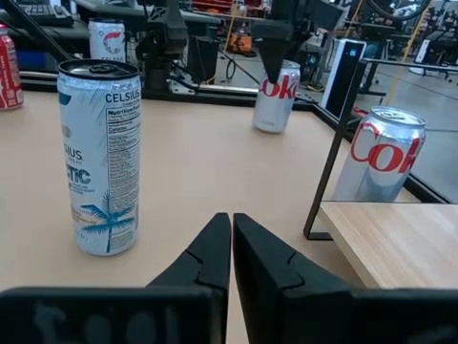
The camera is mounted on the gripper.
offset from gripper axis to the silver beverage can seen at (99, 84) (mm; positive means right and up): -78, 39
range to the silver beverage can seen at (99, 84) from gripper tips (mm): 140
